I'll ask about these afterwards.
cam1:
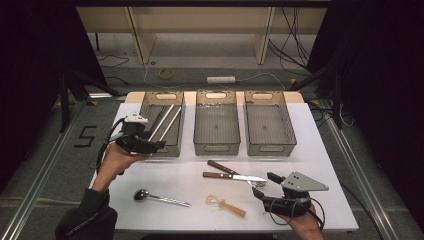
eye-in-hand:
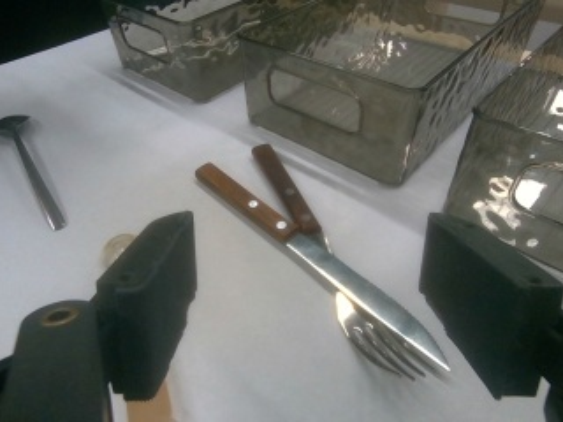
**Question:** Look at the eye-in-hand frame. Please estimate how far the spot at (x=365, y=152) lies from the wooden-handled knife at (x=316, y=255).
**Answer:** around 8.9cm

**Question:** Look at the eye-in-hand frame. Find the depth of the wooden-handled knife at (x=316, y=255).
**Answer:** around 22.4cm

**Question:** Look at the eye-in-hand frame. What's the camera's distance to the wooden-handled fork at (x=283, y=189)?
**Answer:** around 26.4cm

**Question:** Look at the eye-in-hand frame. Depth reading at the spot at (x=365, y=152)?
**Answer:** around 26.9cm

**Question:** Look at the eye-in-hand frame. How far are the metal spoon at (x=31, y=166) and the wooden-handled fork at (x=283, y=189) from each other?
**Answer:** around 21.0cm

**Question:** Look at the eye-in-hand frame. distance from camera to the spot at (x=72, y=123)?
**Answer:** around 35.4cm

